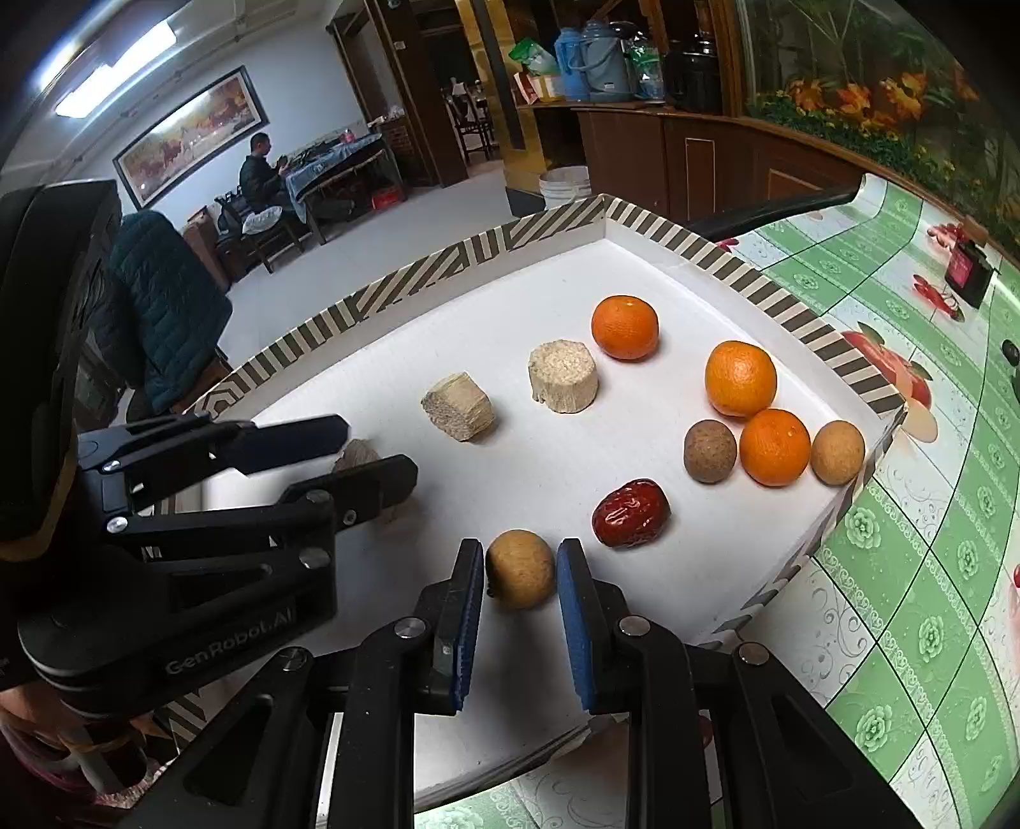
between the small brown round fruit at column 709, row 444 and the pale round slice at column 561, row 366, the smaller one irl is the small brown round fruit.
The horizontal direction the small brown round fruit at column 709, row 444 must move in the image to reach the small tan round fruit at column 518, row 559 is left.
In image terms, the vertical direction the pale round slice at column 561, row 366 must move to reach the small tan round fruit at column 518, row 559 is down.
